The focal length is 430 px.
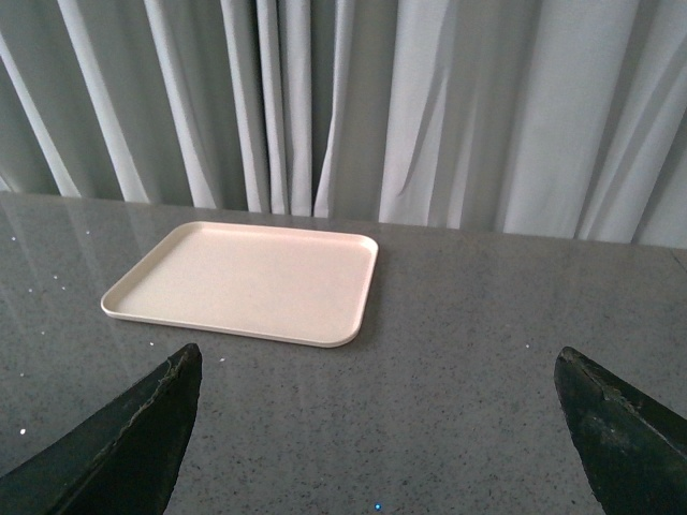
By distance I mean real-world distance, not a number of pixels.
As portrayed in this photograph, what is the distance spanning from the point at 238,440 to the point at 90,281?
13.28 inches

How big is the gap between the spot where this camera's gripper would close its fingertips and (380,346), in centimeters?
35.8

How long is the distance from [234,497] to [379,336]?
213 millimetres

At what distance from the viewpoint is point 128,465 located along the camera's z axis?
0.070m

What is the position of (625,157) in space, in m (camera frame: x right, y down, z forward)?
(0.360, -0.135, 0.541)

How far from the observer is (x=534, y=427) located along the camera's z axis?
36.4 centimetres

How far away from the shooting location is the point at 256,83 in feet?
1.994

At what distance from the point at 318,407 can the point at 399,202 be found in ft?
1.212

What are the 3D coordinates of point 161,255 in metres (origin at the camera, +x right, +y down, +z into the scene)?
(-0.257, -0.009, 0.601)

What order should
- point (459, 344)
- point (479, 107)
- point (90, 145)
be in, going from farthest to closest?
point (90, 145) > point (479, 107) > point (459, 344)

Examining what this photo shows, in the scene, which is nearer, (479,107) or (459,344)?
(459,344)

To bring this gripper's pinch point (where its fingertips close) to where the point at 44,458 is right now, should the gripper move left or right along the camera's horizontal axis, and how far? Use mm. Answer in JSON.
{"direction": "left", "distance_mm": 53}

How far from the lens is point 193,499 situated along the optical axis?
1.030ft

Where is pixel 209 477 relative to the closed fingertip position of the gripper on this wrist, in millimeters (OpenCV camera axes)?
(-111, 145, 228)

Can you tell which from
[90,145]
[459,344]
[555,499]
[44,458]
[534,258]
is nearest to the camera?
[44,458]

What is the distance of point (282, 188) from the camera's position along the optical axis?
2.276 feet

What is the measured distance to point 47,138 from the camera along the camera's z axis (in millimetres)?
725

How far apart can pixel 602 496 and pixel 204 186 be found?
722mm

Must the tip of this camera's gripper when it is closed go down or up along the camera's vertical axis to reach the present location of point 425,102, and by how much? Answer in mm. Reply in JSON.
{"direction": "up", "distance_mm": 228}

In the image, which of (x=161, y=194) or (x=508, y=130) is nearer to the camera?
(x=508, y=130)

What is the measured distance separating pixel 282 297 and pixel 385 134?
29.2cm

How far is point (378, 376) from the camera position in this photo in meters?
0.416

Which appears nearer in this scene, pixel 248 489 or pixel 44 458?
pixel 44 458

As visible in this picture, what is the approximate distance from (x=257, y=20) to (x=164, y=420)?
605mm

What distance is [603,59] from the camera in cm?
48.2

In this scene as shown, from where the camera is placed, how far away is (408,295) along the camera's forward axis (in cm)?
52.6

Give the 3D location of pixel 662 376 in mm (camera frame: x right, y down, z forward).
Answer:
(311, 111, 412)
